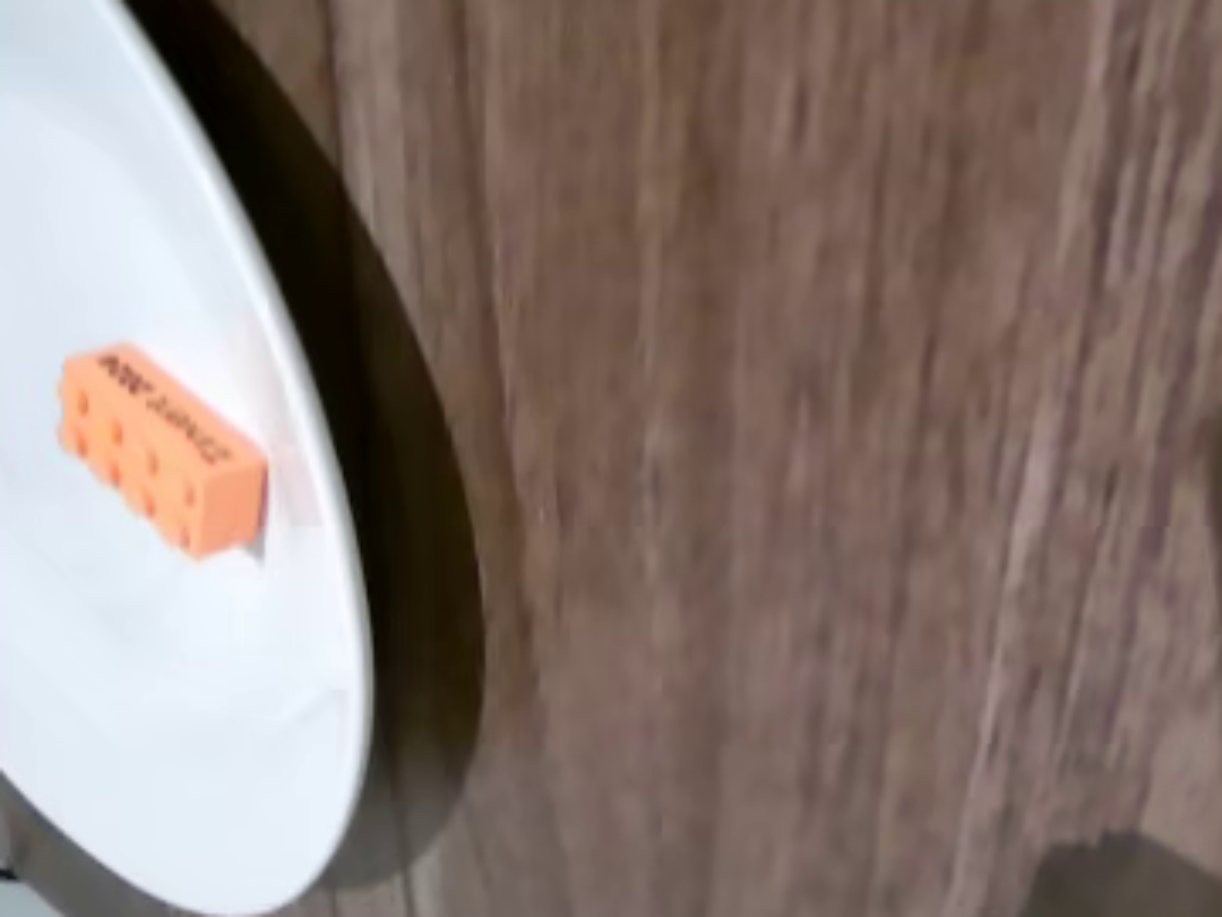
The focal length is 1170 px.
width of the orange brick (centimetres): 2.0
